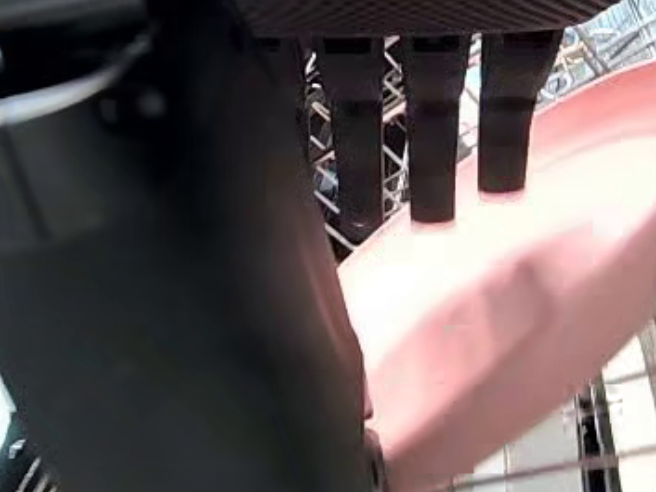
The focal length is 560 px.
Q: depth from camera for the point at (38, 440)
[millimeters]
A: 60 millimeters
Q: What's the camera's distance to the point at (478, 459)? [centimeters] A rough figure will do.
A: 11 centimeters
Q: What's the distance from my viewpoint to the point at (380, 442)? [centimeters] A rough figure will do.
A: 11 centimeters
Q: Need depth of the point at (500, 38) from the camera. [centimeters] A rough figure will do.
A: 11 centimeters
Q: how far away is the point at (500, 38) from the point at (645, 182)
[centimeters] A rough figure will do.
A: 10 centimeters
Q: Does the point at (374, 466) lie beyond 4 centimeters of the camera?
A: Yes
